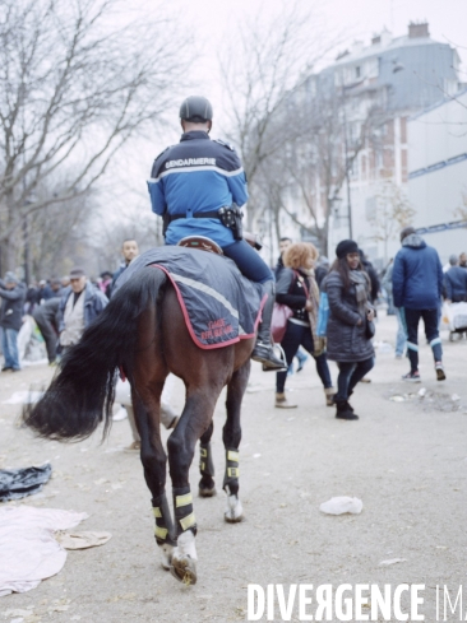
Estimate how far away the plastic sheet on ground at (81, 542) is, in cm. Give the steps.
Opposite edges: (59, 541), (111, 537)
True size ≈ 37.2 cm
Apparent size = sqrt((111 - 59)^2 + (541 - 537)^2) = 52 px
Focal length ≈ 760 px
Distance = focal length * true size / apparent size = 760 * 37.2 / 52 = 543.7 cm
